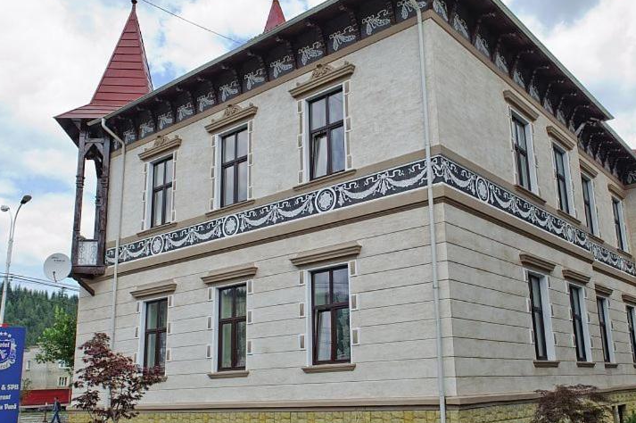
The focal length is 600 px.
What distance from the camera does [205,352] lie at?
1473 centimetres

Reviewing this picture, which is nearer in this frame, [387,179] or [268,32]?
[387,179]

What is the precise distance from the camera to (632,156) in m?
22.0

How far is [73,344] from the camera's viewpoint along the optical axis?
30.0 metres

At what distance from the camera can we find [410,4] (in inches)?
496

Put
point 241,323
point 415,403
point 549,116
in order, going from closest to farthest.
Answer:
point 415,403 → point 241,323 → point 549,116

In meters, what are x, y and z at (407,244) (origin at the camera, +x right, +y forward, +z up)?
(1.72, 11.40, -0.63)

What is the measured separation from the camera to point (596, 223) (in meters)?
19.2

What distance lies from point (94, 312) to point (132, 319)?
76.4 inches

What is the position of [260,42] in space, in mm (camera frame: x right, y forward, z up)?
(-1371, 14891, 4110)

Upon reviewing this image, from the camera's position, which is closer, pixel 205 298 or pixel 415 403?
pixel 415 403

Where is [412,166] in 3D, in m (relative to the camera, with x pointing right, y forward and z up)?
(1.87, 11.76, 0.89)

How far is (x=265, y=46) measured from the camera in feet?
49.5

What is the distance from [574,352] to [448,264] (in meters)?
6.19

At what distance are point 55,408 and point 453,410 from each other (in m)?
38.3

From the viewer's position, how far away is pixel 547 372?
43.1ft

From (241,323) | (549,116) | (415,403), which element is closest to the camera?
(415,403)

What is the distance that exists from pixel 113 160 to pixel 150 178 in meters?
2.18

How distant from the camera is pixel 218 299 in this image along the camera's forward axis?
15.0 meters

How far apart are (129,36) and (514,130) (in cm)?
1423

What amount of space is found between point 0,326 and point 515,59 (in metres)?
16.3

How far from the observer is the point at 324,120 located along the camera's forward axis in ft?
45.7
